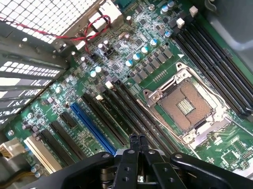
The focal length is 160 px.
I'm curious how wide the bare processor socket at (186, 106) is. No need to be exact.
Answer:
2 inches
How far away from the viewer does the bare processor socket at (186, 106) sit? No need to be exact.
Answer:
8 inches
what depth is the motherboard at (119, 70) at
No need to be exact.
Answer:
8 inches
